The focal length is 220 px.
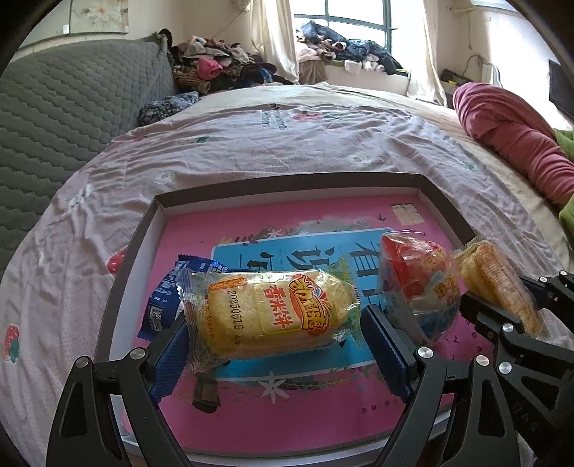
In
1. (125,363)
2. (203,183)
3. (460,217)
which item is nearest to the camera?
(125,363)

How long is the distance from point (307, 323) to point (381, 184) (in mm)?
185

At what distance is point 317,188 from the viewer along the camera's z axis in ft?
0.721

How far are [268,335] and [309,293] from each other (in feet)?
0.105

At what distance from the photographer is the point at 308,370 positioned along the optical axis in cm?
11.9

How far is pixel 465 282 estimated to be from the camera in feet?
0.354

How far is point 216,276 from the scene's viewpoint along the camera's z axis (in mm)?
106

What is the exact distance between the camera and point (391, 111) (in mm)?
553

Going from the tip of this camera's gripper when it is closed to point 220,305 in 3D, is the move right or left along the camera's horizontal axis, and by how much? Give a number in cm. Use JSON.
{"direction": "left", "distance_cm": 2.8}

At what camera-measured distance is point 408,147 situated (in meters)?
0.299

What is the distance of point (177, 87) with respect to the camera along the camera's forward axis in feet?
3.463

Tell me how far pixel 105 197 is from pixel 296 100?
2.345 ft

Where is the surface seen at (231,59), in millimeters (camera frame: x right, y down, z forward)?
(-382, -1369, 1166)

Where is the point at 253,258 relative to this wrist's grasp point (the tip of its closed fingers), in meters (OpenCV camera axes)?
(-0.024, -0.025, 0.050)

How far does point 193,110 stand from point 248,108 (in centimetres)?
40.8

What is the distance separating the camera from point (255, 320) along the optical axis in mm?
94

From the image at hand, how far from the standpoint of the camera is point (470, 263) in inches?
4.11

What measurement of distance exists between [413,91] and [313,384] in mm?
3068

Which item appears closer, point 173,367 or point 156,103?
point 173,367

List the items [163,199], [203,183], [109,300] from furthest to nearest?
[203,183] > [163,199] > [109,300]

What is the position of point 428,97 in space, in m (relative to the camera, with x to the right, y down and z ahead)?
(1.644, -1.690, 1.686)

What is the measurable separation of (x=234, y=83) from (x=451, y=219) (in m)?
1.609

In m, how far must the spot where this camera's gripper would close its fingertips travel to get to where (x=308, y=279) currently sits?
0.024

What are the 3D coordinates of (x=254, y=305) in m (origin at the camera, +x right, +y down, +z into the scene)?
(-0.014, 0.027, 0.099)

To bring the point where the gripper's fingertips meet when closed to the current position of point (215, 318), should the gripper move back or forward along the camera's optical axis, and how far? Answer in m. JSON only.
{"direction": "back", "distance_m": 0.040}

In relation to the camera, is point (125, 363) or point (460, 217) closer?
point (125, 363)

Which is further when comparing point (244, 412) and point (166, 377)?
point (244, 412)
